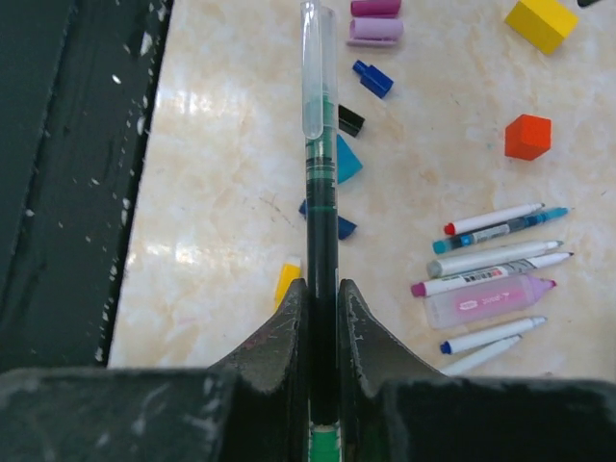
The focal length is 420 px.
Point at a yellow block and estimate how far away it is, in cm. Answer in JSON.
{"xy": [541, 19], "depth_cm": 34.2}
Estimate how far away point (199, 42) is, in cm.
31.7
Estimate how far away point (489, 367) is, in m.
0.297
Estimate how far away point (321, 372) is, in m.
0.116
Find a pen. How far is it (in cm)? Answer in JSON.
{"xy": [459, 241], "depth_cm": 30.6}
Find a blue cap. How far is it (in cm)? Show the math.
Location: (376, 81)
Opposite edges: (354, 65), (388, 90)
Span in pixels = √((388 − 354)² + (90 − 65)²) = 42 px
Physical span ≈ 3.3 cm
Depth = focal length × physical span / span in pixels = 420 × 3.3 / 42 = 33.0 cm
